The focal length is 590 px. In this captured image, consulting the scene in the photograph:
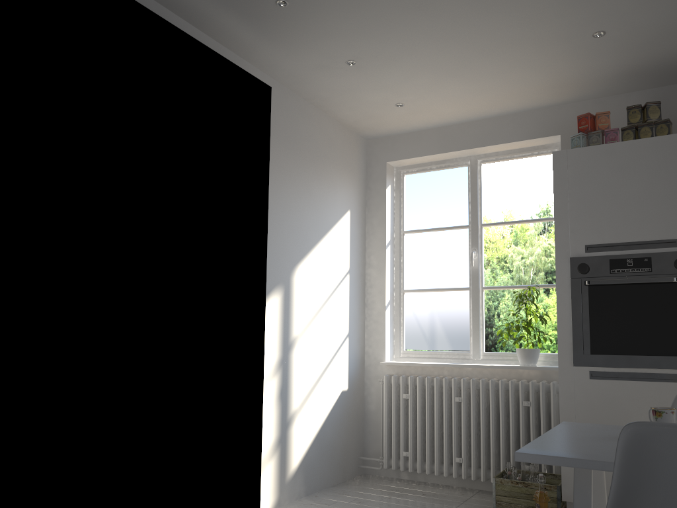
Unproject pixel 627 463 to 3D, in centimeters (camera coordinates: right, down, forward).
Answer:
(69, 44, 139)

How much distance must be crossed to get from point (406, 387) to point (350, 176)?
160cm

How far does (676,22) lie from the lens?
2.91m

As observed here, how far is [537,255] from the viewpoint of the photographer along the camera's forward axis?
39.1 ft

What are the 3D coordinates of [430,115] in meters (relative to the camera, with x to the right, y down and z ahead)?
(0.65, -1.14, 4.14)

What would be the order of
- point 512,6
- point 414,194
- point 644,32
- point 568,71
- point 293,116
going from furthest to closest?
point 414,194
point 293,116
point 568,71
point 644,32
point 512,6

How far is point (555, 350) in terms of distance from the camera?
11666 mm

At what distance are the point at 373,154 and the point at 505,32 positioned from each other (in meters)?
1.72

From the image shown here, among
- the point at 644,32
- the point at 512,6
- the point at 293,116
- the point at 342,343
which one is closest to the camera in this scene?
the point at 512,6

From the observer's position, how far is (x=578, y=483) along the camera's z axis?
1.80 meters

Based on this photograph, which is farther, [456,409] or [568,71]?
[456,409]

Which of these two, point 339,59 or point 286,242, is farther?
point 286,242

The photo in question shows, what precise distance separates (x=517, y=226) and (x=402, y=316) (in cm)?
822

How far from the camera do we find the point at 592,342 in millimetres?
3213

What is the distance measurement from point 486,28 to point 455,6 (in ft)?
0.89

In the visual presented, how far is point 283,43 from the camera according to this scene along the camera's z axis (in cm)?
317

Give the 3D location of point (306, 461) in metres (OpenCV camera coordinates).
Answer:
(-0.20, 1.17, 3.73)

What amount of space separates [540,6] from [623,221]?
3.99ft

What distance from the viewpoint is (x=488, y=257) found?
39.1ft

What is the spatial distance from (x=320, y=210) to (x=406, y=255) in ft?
3.05

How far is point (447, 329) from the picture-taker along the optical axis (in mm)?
4369

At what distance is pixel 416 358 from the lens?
4431 mm

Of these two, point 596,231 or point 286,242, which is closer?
point 596,231
